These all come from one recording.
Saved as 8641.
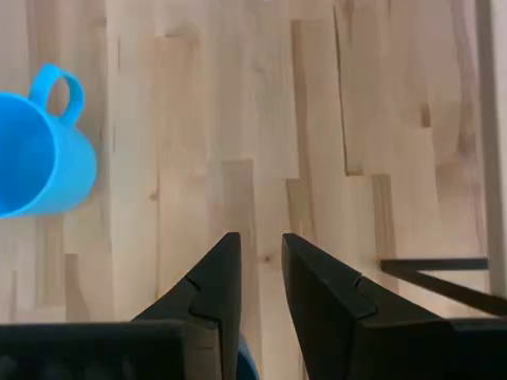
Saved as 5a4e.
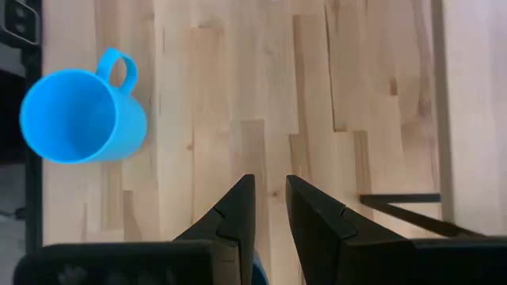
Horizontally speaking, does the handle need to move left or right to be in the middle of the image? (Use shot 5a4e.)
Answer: Right.
